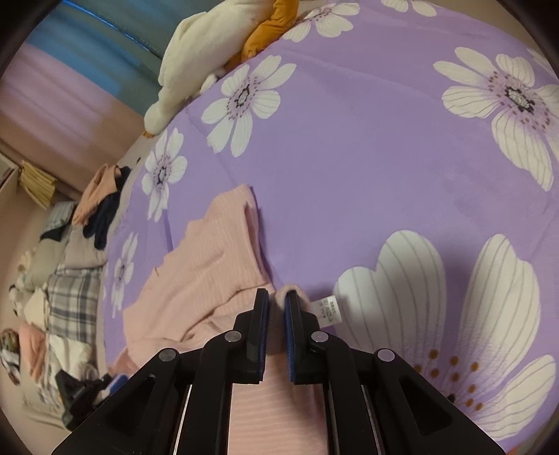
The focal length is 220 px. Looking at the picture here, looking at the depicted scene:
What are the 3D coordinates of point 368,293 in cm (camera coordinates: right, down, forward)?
(6.3, 3.6, 13.9)

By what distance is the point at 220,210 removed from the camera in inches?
9.80

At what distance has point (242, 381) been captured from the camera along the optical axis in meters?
0.065

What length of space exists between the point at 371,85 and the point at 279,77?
0.573 ft

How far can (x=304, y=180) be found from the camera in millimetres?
213

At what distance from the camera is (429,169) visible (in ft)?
0.453

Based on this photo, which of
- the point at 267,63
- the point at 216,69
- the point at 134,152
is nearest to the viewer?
the point at 267,63

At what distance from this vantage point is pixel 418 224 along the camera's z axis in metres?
0.132

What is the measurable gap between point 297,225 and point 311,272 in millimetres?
49

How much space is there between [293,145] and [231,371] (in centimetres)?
23.9

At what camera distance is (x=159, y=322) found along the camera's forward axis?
0.261 metres

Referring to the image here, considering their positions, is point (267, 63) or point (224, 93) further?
point (224, 93)

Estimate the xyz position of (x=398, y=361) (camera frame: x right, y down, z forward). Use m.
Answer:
(0.043, 0.044, 0.060)

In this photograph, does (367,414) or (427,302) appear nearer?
(367,414)

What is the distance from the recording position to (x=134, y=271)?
17.72 inches

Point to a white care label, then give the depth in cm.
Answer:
[328, 309], 15.1 cm

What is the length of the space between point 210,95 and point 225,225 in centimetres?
38.9

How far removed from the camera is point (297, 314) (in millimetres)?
95
